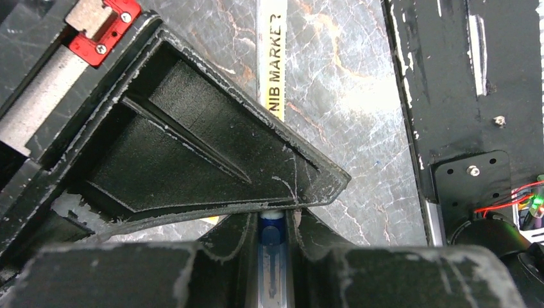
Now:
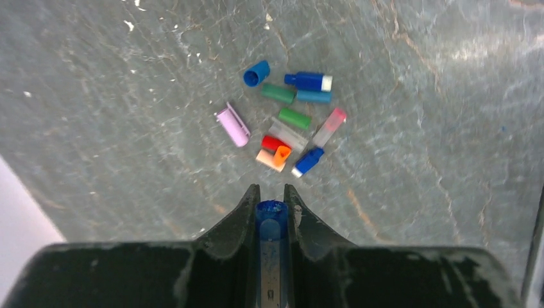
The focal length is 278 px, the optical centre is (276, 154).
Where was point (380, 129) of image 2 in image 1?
hidden
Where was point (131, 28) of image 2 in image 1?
hidden
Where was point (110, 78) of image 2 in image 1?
hidden
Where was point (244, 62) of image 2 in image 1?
hidden
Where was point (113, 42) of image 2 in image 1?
hidden
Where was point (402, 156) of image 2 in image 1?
hidden
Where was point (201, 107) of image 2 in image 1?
hidden
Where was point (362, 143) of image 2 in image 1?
hidden
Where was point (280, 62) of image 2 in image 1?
hidden
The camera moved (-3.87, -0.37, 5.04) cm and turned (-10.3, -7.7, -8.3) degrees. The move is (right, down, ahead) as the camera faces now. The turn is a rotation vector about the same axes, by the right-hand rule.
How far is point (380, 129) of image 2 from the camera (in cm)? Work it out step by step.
Match in image 1: hidden, so can't triangulate
Depth by eye: about 25.3 cm
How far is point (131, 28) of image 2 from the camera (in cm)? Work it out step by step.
Match in image 1: hidden, so can't triangulate
Depth by eye: about 27.1 cm
